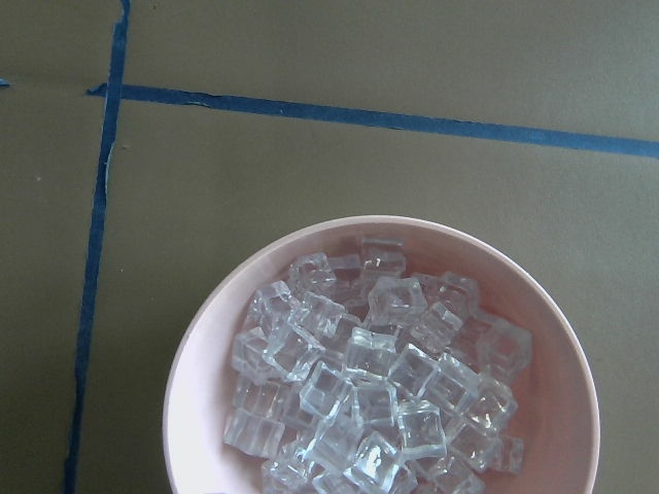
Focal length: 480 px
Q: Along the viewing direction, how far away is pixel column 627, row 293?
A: I'd estimate 311 mm.
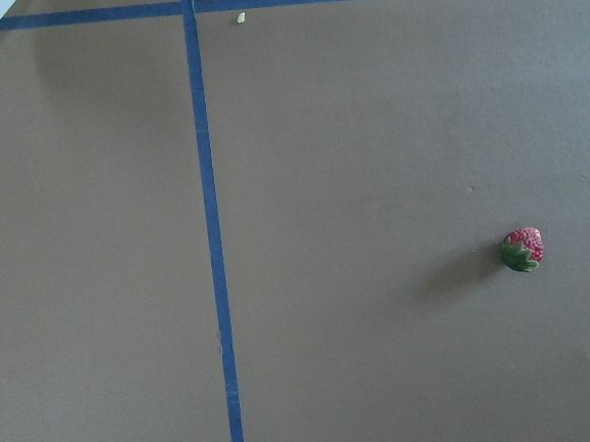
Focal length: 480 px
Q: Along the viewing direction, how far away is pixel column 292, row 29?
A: I'd estimate 363 mm.
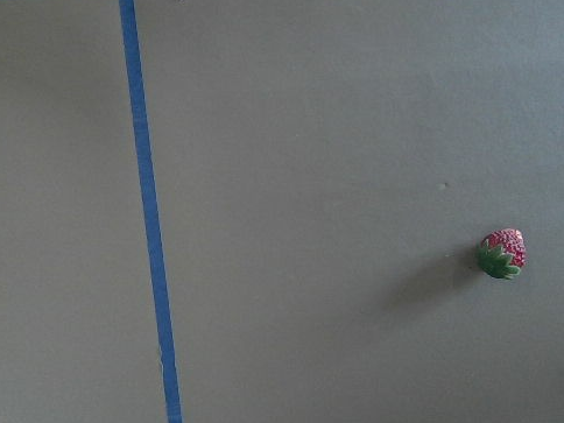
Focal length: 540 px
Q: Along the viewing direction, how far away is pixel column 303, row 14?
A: I'd estimate 371 mm.
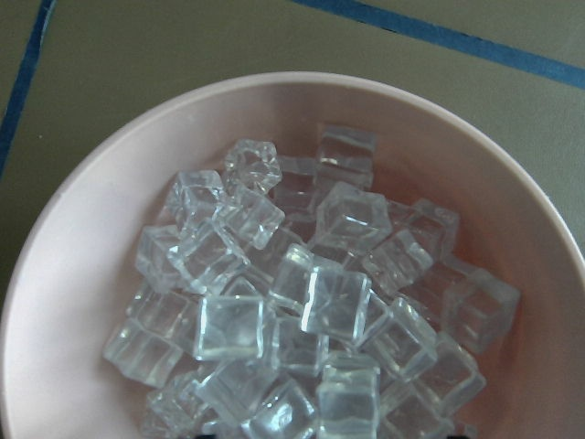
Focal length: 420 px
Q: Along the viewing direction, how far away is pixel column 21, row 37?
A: I'd estimate 245 mm.
